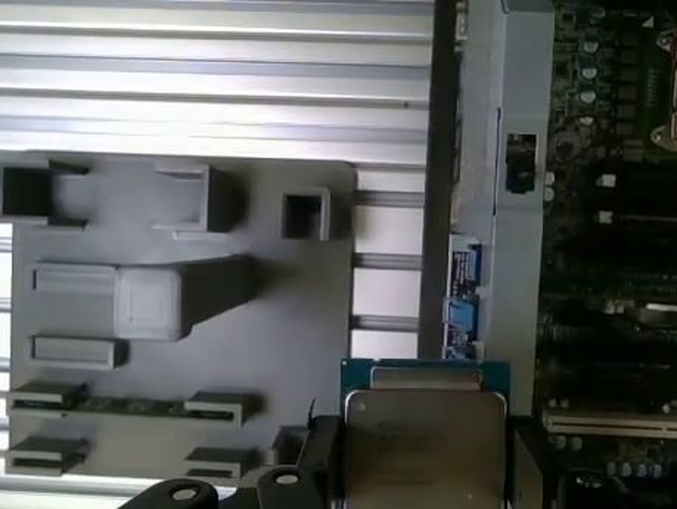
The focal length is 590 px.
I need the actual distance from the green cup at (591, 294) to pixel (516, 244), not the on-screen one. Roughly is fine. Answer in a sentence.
I don't see any green cup in this image.
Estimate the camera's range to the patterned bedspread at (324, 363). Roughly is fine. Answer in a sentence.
I can't see the patterned bedspread here.
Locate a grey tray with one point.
(306, 343)
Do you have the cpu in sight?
Yes.
